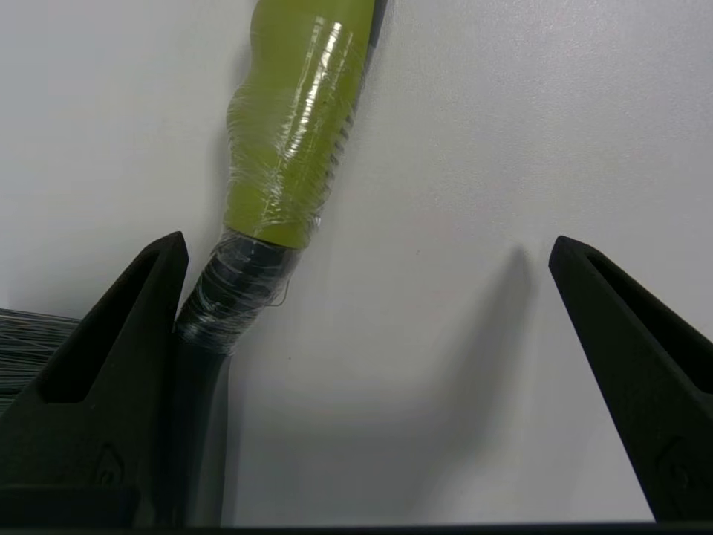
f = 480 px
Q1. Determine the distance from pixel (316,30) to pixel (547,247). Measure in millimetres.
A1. About 88 millimetres.

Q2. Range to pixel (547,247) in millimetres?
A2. The depth is 143 millimetres.

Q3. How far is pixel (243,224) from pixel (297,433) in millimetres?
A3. Just about 83 millimetres.

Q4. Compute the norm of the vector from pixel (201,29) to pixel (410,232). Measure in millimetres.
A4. approx 82 millimetres

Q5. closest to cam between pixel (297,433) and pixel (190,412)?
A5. Pixel (190,412) is in front.

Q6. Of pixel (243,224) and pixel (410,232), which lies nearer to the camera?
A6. Pixel (243,224) is closer.

